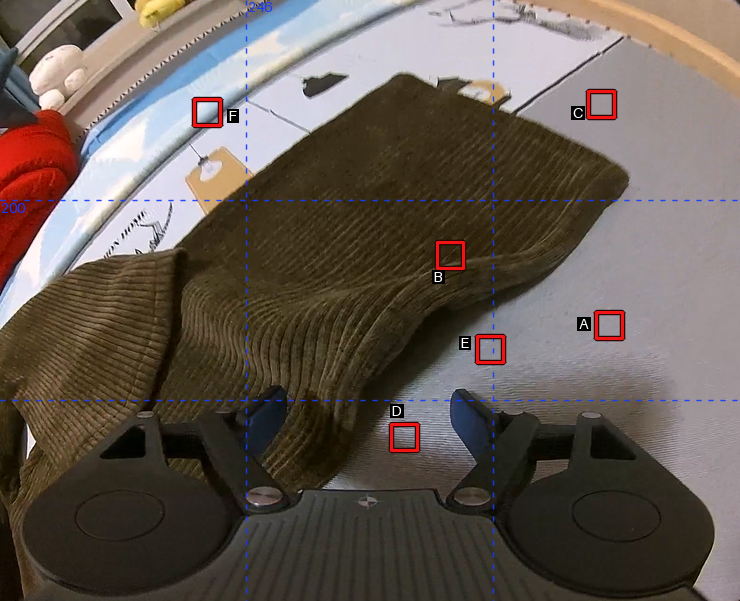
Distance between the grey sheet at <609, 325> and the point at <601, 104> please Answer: 8.5 in
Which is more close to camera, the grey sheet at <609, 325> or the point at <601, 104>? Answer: the grey sheet at <609, 325>
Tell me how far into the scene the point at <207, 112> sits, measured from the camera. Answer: 15.5 in
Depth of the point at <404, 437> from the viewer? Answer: 6.2 in
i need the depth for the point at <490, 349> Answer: 6.5 in
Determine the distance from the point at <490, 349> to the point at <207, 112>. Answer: 17.9 in
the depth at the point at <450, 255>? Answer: 7.4 in
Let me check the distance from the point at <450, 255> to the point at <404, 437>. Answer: 3.8 in
